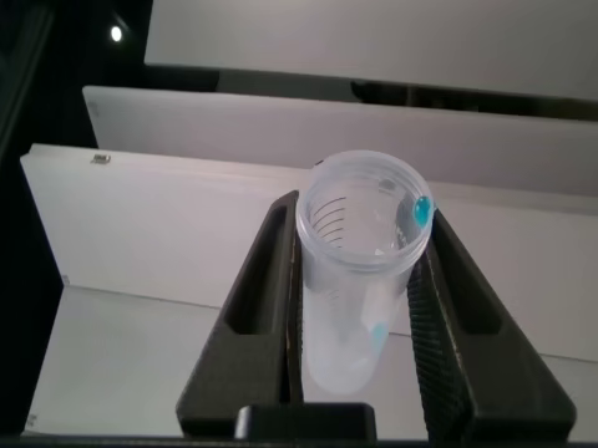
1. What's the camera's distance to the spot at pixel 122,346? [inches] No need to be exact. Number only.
46
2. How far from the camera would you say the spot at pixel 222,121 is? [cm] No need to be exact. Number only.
115
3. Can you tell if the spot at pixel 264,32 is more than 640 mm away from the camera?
Yes
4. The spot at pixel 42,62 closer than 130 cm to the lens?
No
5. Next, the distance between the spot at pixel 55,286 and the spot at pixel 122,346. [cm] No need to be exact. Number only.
233
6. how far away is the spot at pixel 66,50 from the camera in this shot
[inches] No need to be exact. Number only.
117
